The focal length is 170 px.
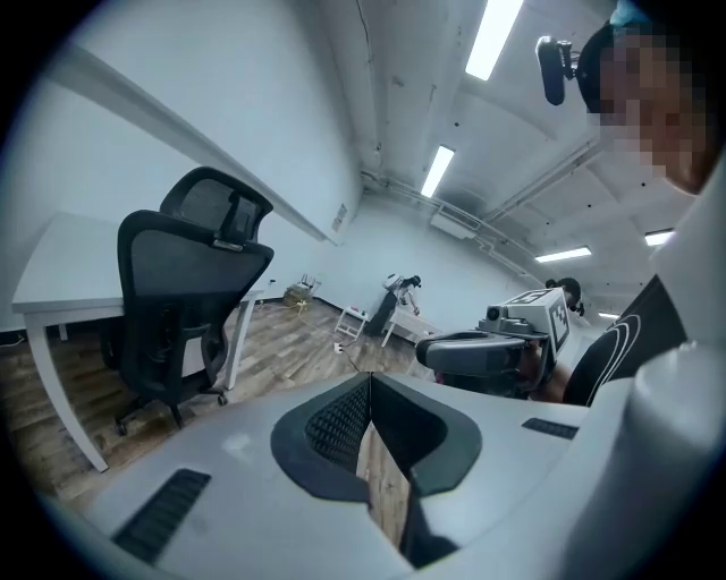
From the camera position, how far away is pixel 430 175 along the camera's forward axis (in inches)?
81.37

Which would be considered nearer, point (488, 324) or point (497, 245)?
point (488, 324)

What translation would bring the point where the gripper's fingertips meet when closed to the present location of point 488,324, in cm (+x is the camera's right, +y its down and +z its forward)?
(14.9, -0.8, 7.9)

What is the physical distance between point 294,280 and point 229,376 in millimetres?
2287

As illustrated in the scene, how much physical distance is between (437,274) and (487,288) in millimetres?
1301

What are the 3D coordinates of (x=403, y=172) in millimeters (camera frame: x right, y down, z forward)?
(720, -2214, 2846)

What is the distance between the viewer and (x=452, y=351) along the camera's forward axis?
11.6 centimetres

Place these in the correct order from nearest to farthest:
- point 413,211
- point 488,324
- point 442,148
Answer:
point 488,324 → point 442,148 → point 413,211

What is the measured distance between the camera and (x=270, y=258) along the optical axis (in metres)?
0.609

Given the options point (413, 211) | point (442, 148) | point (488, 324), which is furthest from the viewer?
point (413, 211)

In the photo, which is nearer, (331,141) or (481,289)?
(331,141)

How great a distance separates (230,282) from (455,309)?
4.050 metres

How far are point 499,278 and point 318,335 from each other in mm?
4197

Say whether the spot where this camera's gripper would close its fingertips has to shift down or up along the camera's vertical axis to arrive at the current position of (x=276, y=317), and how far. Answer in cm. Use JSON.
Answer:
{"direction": "down", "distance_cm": 34.9}

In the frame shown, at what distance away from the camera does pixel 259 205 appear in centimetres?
44.7

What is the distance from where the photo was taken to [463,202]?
2.974 metres

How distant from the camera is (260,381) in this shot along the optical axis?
1099mm

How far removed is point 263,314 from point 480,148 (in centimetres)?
377.5

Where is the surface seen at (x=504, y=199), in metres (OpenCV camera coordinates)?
(2.441, -1.572, 2.318)

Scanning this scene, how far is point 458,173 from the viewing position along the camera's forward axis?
7.709 feet

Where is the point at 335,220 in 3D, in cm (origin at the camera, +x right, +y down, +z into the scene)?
(-58.2, -133.5, 315.5)

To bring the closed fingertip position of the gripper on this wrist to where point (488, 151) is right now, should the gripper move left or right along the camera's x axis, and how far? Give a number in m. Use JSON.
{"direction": "right", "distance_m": 1.691}

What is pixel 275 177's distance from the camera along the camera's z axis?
142.2cm

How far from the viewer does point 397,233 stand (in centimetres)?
379.2

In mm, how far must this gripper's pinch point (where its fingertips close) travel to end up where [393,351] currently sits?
2992

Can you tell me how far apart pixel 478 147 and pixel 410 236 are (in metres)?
2.252

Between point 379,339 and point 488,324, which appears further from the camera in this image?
point 379,339
